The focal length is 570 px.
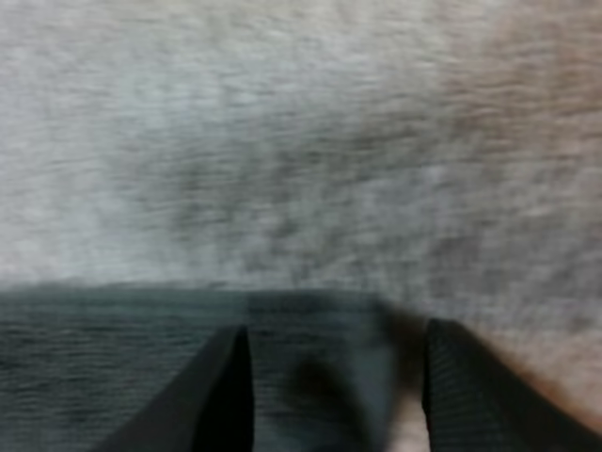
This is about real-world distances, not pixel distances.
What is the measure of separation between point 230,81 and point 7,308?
77 mm

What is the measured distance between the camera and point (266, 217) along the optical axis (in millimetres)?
115

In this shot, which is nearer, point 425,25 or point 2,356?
point 425,25

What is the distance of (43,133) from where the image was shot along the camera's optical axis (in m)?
0.120

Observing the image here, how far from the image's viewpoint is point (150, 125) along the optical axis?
11.5 centimetres

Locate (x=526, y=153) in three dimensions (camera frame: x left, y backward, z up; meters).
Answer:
(-0.038, -0.101, 0.014)

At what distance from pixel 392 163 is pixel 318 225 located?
0.061 ft

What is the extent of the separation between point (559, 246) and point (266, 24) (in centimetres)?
6.6

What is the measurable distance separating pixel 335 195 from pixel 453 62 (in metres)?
0.031

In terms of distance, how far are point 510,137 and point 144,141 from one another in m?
0.070

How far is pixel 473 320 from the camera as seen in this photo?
108 millimetres

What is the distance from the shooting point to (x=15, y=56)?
11.7 cm

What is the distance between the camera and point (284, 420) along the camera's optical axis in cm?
12.7

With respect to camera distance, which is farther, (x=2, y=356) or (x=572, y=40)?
(x=2, y=356)

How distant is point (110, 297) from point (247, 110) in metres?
0.054

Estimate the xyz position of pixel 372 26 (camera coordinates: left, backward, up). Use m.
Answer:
(-0.012, -0.102, 0.037)

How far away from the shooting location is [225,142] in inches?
4.41

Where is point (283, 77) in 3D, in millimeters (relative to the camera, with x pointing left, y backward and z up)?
(4, -107, 29)

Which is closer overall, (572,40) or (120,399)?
(572,40)

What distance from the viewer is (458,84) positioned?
0.332ft

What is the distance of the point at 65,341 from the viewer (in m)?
0.134
